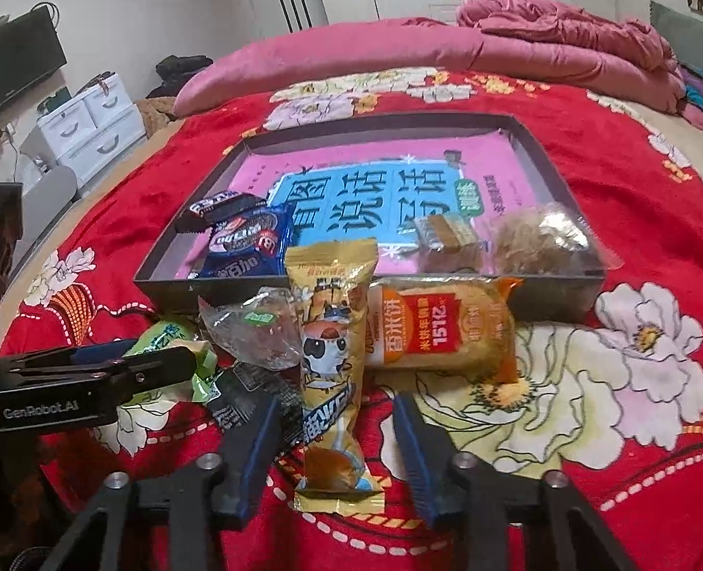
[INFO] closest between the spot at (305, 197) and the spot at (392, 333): The spot at (392, 333)
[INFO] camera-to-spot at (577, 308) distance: 0.142 m
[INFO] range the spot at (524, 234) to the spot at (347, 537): 0.167 m
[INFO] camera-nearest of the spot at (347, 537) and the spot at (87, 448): The spot at (347, 537)
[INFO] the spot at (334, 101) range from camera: 0.403 m
